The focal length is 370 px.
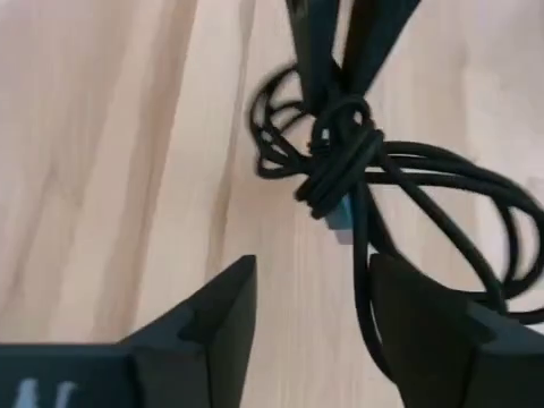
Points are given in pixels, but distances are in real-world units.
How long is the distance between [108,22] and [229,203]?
17.1 cm

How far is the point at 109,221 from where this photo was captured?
0.766 feet

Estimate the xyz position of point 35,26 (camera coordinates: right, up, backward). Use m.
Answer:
(-0.174, 0.131, -0.270)

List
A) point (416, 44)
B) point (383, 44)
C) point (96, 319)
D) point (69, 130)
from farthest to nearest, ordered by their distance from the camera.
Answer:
point (416, 44) > point (69, 130) > point (96, 319) > point (383, 44)

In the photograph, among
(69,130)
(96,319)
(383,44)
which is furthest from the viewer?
(69,130)

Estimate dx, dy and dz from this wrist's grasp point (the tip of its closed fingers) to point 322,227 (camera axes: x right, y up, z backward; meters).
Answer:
(0.023, 0.003, -0.142)

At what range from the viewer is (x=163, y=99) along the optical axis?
0.27 metres

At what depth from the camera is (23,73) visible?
0.26 metres

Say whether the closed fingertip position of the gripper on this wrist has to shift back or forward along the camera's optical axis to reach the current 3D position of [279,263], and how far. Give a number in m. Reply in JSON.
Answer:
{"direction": "forward", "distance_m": 0.131}

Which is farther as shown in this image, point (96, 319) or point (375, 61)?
point (96, 319)

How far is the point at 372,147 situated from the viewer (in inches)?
4.42

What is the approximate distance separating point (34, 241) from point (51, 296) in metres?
0.04

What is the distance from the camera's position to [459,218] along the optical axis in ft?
0.88

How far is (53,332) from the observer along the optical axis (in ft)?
0.69

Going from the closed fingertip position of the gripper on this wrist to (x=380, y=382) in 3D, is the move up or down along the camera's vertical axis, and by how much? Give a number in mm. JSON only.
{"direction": "down", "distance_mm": 92}

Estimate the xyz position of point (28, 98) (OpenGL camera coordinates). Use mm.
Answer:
(-167, 73, -251)

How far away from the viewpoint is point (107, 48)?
0.892 feet

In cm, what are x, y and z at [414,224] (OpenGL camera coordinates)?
(10.2, -1.5, -26.1)

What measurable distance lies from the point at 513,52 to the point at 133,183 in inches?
13.57

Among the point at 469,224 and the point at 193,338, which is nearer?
the point at 193,338

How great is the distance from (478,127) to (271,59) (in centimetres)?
17.7

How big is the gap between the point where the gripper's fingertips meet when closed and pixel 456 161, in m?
0.06

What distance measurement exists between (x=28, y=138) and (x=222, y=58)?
0.15 meters

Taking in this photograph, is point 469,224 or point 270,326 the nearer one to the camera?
point 270,326

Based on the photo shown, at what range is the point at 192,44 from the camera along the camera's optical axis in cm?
28.3

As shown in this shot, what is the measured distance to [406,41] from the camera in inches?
12.34

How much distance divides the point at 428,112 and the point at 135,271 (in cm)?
24.9
